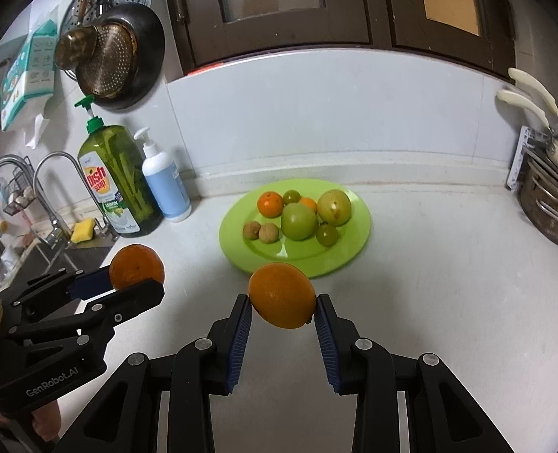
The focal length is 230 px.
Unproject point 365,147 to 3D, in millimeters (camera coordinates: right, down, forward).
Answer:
(156, -144, 382)

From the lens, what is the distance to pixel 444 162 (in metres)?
0.358

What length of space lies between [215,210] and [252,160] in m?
0.117

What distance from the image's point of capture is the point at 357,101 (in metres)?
0.328

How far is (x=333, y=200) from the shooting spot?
302mm

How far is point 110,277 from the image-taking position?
0.413 feet

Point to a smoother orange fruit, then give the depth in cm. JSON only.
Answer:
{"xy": [282, 295], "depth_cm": 10.4}

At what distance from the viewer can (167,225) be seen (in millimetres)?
417

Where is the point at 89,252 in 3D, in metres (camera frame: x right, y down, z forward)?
(-0.485, 0.059, 0.440)

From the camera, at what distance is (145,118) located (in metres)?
0.365

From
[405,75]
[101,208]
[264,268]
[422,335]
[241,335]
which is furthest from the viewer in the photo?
[101,208]

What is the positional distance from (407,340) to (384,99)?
1.171ft

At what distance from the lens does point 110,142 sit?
11.54 inches

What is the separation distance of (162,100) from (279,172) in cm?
26.5

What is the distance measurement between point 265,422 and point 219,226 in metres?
0.302

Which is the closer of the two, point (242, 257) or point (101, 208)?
point (242, 257)

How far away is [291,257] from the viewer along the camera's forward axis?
298 millimetres

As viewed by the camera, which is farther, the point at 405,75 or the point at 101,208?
the point at 101,208
